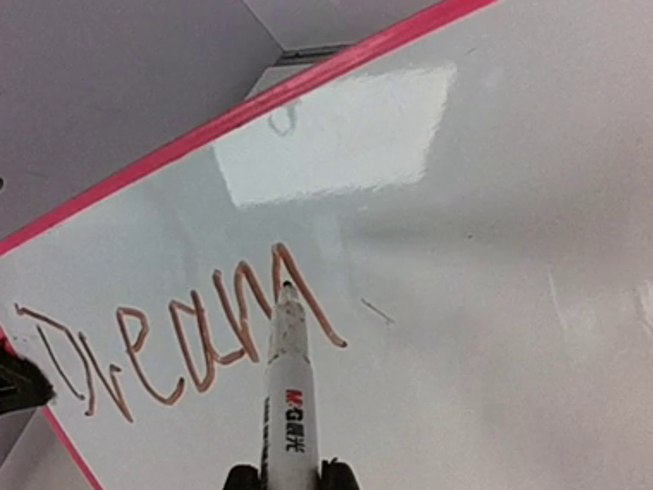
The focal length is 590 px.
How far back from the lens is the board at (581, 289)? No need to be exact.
15 centimeters
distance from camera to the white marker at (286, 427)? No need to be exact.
11 centimeters
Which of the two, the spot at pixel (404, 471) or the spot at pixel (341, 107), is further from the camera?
the spot at pixel (404, 471)
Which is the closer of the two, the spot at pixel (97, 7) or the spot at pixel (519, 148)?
the spot at pixel (519, 148)
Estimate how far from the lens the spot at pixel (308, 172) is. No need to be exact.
16 centimeters
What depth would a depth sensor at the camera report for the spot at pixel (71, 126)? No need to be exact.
66 centimeters
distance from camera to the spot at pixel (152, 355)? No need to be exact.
21 centimeters
